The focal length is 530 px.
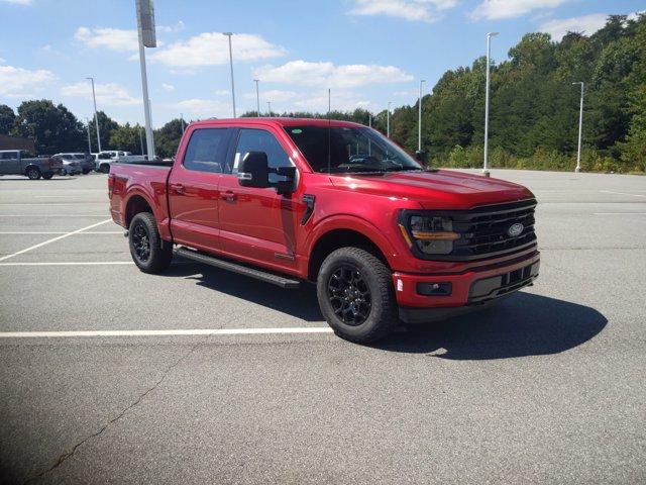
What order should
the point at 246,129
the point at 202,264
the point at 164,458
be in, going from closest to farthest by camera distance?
the point at 164,458, the point at 246,129, the point at 202,264

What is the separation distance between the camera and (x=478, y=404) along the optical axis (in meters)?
3.50

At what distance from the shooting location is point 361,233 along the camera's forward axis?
446 cm

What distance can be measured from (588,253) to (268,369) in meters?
6.52

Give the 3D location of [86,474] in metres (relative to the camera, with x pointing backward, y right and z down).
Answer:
(-2.78, -1.25, 1.22)

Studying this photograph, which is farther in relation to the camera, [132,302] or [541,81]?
[541,81]

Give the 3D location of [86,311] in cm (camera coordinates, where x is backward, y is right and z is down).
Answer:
(-566, -255, 75)

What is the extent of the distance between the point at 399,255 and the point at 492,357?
1153mm

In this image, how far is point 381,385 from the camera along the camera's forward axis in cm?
379

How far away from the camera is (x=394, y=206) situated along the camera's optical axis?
4168 mm

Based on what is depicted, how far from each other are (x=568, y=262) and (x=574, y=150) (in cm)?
5059

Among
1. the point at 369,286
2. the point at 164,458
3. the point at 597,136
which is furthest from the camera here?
the point at 597,136

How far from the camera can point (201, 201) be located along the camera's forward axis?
611cm

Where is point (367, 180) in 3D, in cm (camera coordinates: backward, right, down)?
(-454, 39, -54)

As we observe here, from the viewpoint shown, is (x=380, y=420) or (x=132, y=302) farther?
(x=132, y=302)

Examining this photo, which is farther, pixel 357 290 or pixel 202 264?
pixel 202 264

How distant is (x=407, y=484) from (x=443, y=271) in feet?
6.07

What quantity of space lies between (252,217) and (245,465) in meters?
2.98

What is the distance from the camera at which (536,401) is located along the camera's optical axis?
3.52 m

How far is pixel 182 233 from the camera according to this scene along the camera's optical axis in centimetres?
653

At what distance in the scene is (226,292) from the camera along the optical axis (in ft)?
21.1

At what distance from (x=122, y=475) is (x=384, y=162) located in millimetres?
3898

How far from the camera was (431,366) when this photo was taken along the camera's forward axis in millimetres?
4137
